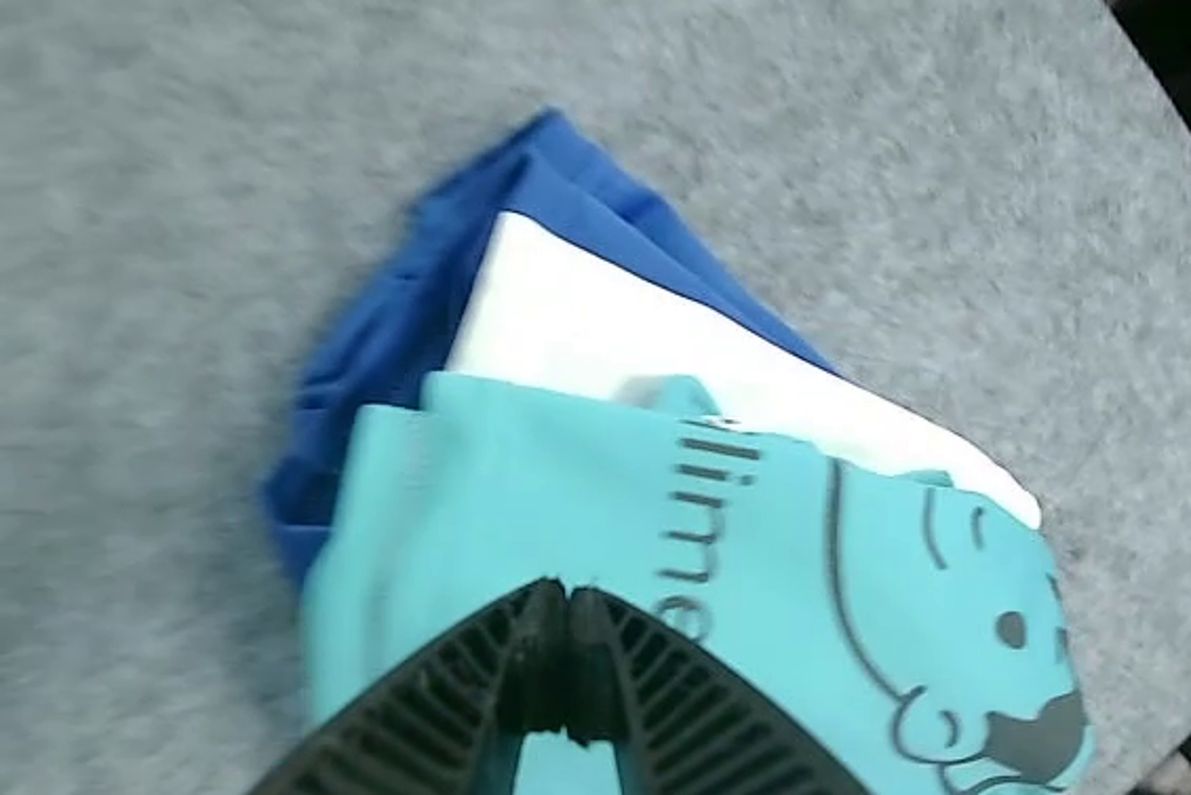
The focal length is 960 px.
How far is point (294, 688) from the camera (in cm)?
27.5
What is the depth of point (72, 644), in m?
0.26
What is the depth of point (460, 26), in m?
0.29
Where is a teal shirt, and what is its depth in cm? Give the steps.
Location: (888, 604)
Edges: (338, 509), (1076, 688)
Size in the image = sqrt((1076 - 338)**2 + (688 - 509)**2) = 759 px
Real size ~ 18.3 cm
Distance from the camera = focal length * real size / size in the image = 960 * 18.3 / 759 = 23.1 cm
